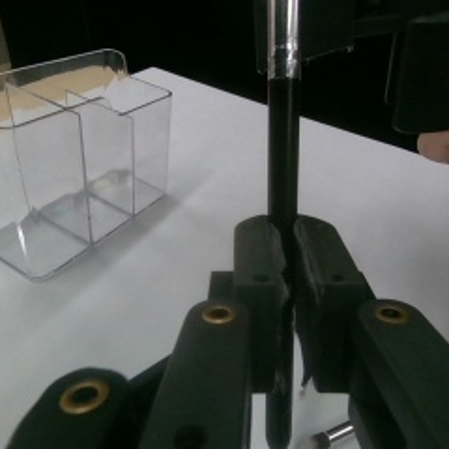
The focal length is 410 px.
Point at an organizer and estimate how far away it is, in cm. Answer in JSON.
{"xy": [55, 126], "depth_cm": 20.1}
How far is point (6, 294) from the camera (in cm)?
23.1
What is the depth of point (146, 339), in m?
0.22
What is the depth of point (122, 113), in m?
0.24
